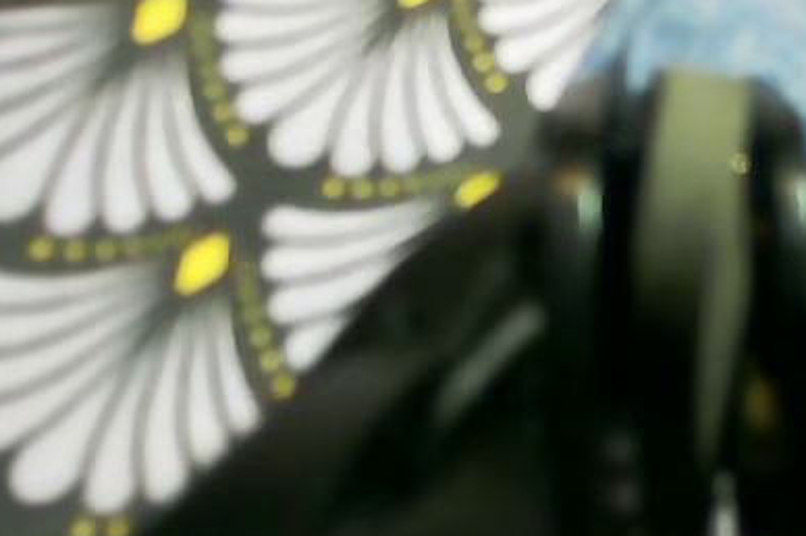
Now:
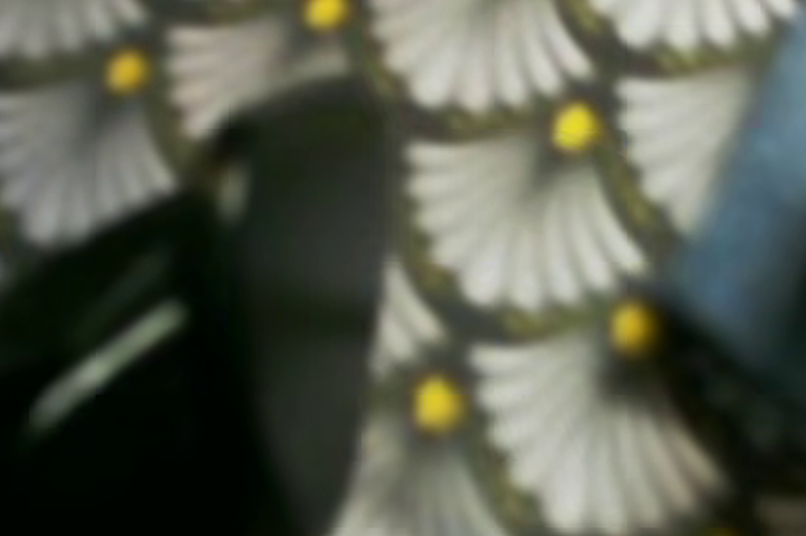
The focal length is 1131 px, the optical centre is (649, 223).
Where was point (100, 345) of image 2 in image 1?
on the gripper
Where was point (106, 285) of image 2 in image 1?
on the gripper
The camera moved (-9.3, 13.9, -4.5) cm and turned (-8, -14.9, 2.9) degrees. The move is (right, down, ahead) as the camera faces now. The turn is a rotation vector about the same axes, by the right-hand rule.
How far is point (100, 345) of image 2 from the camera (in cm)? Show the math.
Match in image 1: it moves with the camera, so can't triangulate
Depth by eye ~ 7.5 cm
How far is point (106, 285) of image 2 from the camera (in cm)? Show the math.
Match in image 1: it moves with the camera, so can't triangulate
Depth by eye ~ 8.0 cm
